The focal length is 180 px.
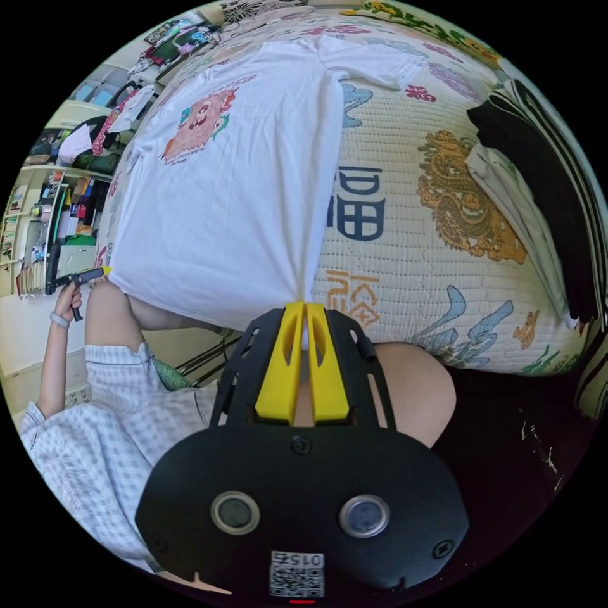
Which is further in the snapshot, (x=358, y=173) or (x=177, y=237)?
(x=177, y=237)

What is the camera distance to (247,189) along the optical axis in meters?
0.20

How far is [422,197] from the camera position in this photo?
0.15 m

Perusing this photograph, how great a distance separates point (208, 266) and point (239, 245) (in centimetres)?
6.3

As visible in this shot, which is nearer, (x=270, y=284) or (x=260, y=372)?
(x=260, y=372)

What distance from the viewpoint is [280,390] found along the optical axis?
2.62 inches

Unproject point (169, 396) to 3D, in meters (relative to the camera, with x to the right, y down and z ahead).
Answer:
(-0.254, 0.164, 0.251)

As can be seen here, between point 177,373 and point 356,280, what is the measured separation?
1.338ft

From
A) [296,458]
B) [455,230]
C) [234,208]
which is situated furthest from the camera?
[234,208]

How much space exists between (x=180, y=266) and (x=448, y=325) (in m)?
0.39

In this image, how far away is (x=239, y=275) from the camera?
230 mm

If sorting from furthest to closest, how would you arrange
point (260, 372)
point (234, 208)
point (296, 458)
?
point (234, 208), point (260, 372), point (296, 458)

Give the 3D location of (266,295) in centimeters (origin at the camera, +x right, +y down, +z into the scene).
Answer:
(-5.1, -1.7, 22.7)

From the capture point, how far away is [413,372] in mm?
156

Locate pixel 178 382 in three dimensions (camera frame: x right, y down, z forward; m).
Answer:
(-0.272, 0.158, 0.308)

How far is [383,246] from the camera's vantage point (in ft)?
0.56

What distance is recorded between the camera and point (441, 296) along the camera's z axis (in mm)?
162

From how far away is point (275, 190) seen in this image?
0.19 meters

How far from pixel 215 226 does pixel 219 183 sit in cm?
6.9

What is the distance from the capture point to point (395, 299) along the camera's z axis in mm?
181

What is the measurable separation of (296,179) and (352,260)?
121mm

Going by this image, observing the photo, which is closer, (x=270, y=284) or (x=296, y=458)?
(x=296, y=458)

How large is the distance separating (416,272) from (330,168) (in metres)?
0.15
